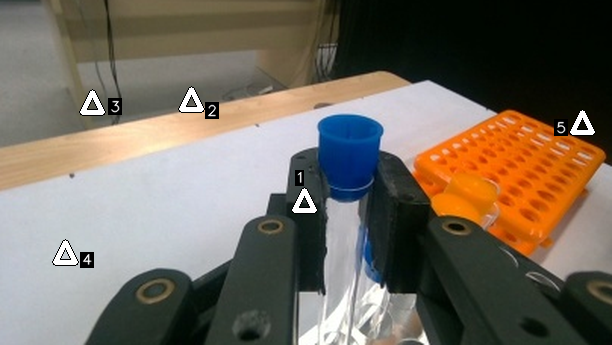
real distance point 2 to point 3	52 cm
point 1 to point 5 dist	116 cm
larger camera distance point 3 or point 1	point 3
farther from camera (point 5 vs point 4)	point 5
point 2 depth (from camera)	181 cm
